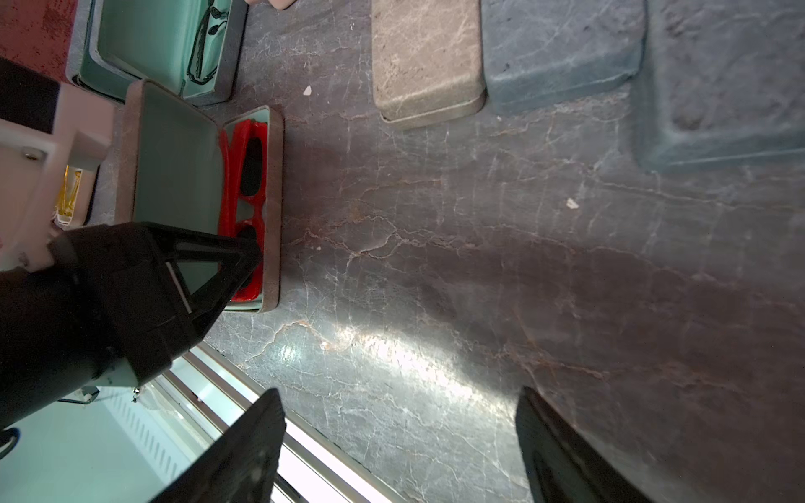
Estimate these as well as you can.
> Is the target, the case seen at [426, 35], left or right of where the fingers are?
right
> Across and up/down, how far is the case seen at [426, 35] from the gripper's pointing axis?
right by 15mm and up by 116mm
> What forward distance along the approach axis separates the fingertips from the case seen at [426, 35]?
131mm
